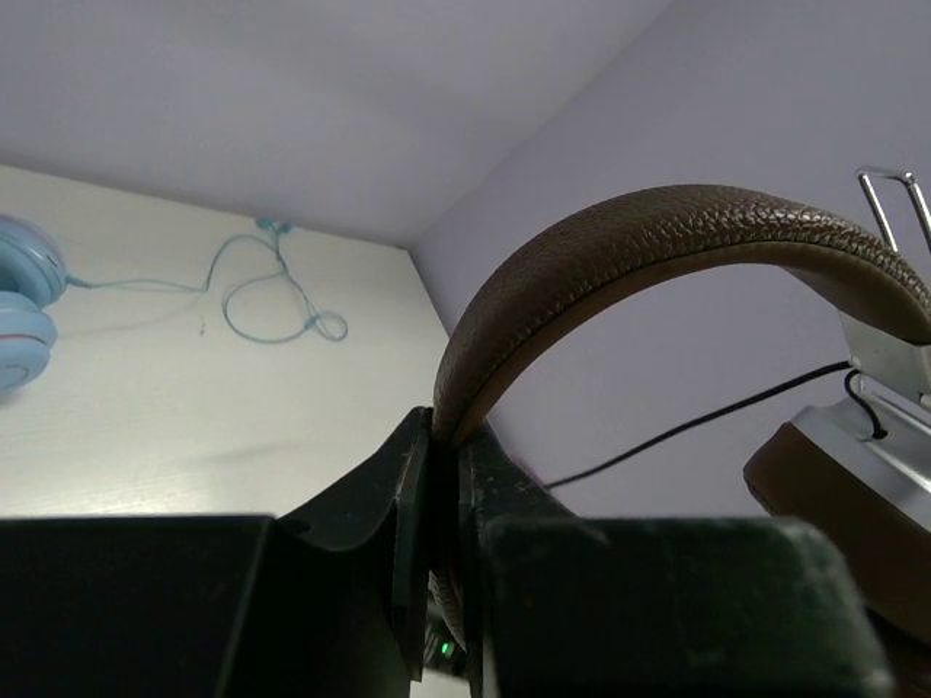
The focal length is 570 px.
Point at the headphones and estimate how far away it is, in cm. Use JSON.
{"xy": [34, 277], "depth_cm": 45.0}
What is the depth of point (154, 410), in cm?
53.6
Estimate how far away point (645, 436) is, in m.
0.809
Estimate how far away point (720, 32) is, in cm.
73.9
